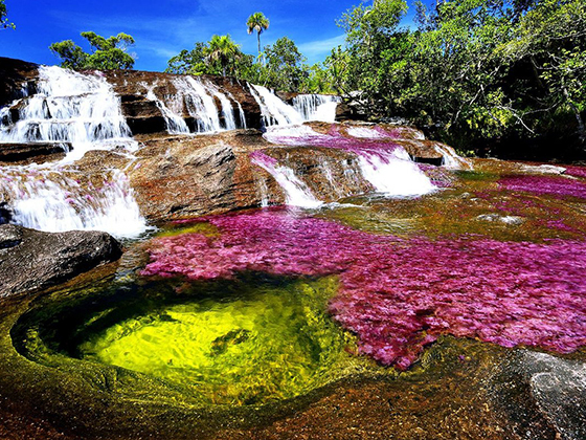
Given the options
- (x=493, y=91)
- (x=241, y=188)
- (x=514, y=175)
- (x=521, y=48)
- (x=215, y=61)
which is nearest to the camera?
(x=241, y=188)

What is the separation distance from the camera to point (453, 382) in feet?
9.45

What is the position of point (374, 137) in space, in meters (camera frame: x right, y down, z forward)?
(5.69, -5.83, 21.03)

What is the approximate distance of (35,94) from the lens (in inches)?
651

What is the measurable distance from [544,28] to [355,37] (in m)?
14.0

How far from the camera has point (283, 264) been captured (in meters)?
6.13

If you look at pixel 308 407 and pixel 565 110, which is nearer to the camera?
pixel 308 407

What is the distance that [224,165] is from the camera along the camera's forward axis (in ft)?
37.4

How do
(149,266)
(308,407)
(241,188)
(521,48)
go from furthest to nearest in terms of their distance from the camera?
1. (521,48)
2. (241,188)
3. (149,266)
4. (308,407)

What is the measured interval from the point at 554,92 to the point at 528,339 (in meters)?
22.9

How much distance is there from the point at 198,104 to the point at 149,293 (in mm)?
16806

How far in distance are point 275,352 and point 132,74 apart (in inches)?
952

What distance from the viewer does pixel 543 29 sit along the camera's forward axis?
18.3 m

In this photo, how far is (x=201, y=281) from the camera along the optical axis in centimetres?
551

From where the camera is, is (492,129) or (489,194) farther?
(492,129)

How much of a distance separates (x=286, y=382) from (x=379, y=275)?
2.97 m

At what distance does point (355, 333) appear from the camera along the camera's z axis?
393cm

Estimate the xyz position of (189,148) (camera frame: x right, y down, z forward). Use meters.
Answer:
(-4.64, -3.21, 12.80)

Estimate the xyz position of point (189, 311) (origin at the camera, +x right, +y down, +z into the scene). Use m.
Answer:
(-1.66, 1.46, 4.57)

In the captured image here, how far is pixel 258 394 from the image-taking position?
2.95 metres

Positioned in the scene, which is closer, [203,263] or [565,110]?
[203,263]

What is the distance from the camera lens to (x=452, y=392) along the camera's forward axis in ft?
8.98

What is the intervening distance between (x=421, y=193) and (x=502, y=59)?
584 inches
